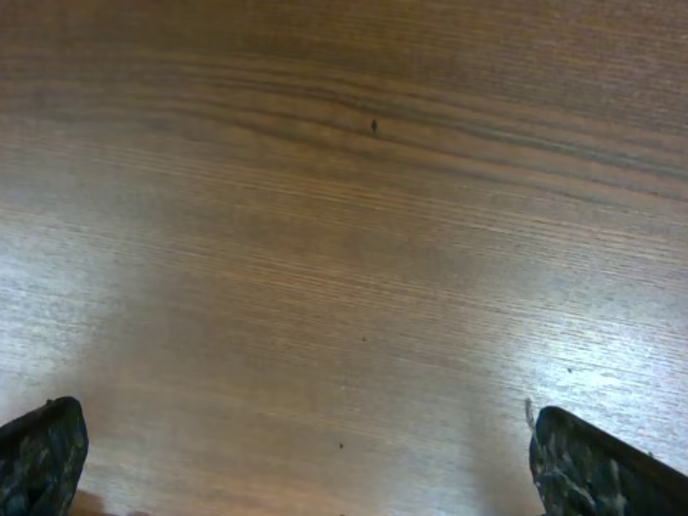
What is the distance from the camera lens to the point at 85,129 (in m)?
0.24

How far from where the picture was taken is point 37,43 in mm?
225

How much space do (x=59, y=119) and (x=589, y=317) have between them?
30.4cm

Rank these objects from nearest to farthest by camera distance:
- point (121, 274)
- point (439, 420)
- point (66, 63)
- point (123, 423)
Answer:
point (66, 63), point (121, 274), point (439, 420), point (123, 423)

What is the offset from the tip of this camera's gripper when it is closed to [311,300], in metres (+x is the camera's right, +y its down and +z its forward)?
(-0.012, -0.010, 0.172)

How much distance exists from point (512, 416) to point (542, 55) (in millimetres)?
199

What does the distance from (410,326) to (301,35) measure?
162 mm

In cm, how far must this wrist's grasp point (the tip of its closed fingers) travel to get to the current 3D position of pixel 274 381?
20.3

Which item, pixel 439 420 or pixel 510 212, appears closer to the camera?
pixel 510 212

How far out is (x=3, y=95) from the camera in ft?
0.77

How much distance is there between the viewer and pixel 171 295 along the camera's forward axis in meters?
0.27

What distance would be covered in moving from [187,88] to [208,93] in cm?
1.1

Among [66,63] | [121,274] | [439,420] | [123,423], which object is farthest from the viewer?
[123,423]

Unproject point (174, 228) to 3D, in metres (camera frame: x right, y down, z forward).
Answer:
(-0.096, -0.017, 0.257)

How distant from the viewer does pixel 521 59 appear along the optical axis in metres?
0.21

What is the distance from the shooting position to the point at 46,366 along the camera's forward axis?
0.985ft

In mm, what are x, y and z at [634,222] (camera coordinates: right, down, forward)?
(142, -17, 237)

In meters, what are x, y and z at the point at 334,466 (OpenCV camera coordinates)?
(-0.007, 0.139, 0.311)

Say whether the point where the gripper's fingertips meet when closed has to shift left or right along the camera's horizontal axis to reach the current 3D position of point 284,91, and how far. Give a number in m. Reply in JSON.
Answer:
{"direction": "left", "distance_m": 0.023}

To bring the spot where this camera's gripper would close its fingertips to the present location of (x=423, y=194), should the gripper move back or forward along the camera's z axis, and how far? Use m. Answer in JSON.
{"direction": "forward", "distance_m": 0.145}

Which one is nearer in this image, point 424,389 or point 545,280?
point 545,280

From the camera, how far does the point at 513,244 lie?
246 millimetres

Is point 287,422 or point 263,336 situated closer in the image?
point 263,336

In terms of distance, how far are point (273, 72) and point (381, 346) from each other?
16.0 cm

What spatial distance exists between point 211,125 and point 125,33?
2.35 inches

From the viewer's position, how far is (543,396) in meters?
0.28

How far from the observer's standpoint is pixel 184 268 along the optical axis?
265mm
